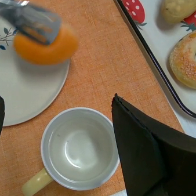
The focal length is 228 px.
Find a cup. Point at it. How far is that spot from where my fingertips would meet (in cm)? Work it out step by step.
Where the fingertips would meet: at (57, 101), depth ≈ 14.9 cm
Cup: at (80, 148), depth ≈ 25.9 cm
Forward = object depth - fingertip depth = 25.9 - 14.9 = 11.0 cm
Right of the fingertips ≈ 2.2 cm
Down from the fingertips ≈ 6.6 cm
Distance = √(forward² + right² + down²) = √(11.0² + 2.2² + 6.6²) = 13.0 cm
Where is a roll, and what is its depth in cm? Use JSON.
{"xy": [47, 54], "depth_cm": 29.4}
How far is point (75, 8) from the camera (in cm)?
39.7
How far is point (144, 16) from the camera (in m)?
0.389
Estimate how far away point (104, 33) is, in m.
0.375
